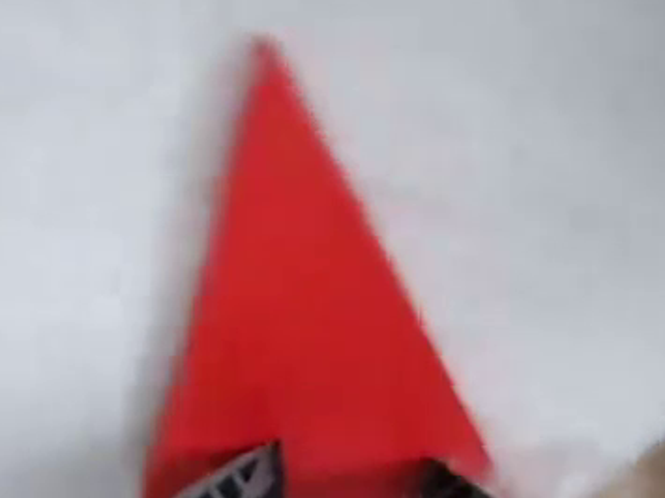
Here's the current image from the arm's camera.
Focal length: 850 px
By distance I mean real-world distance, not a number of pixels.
[INFO] measured distance the point at (160, 57) to the point at (386, 173): 31 millimeters
[INFO] the point at (386, 173) range from camera: 109 millimeters
[INFO] nearest to cam (the point at (75, 422)|the point at (160, 57)): the point at (160, 57)
